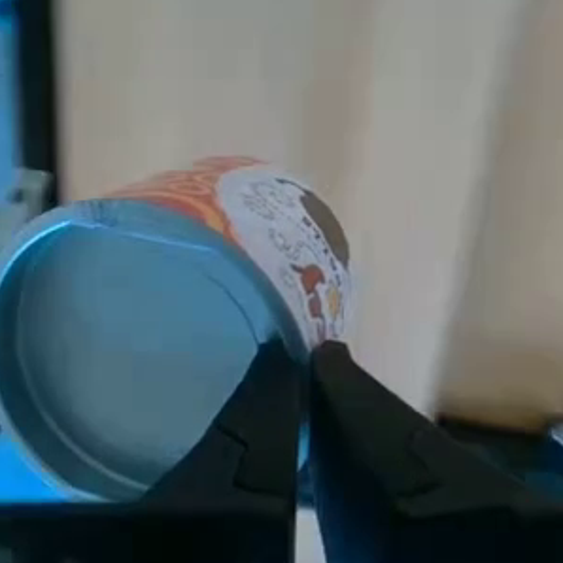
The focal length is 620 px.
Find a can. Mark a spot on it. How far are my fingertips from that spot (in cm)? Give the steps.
Where the fingertips would meet: pixel (313, 372), depth ≈ 10.9 cm
Can: pixel (167, 274), depth ≈ 11.8 cm
Forward = object depth − fingertip depth = 11.8 − 10.9 = 0.9 cm
Right of the fingertips ≈ -2.7 cm
Down from the fingertips ≈ -1.7 cm
Total distance = √(forward² + right² + down²) = √(0.9² + (-2.7)² + (-1.7)²) = 3.3 cm
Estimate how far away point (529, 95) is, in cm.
28.7
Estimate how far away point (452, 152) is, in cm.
26.3
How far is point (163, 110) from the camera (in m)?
0.293
